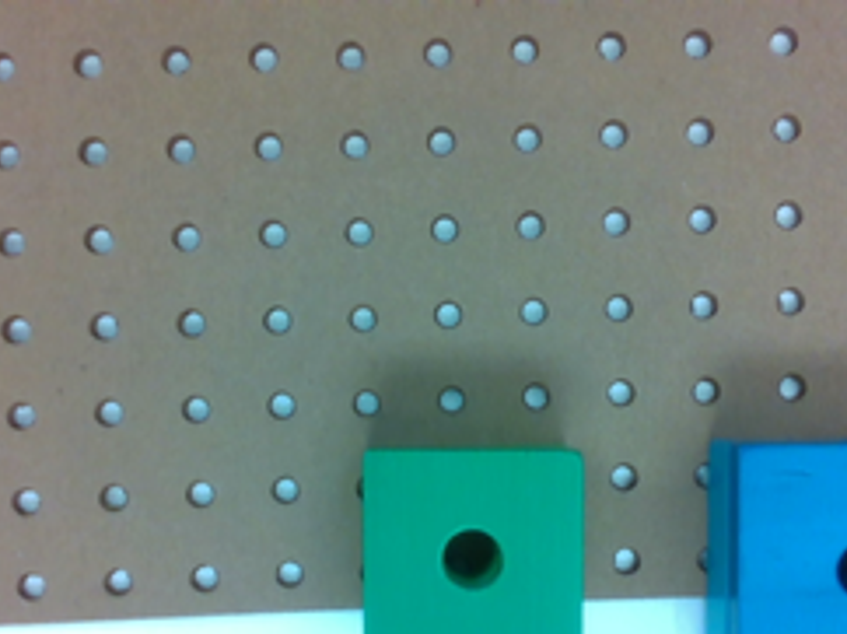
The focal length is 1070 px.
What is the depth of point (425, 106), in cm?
30.6
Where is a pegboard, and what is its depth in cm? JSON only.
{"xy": [197, 253], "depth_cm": 30.6}
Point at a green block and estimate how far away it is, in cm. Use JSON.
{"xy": [474, 530], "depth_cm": 30.7}
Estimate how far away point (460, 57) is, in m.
0.306
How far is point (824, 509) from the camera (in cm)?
28.3
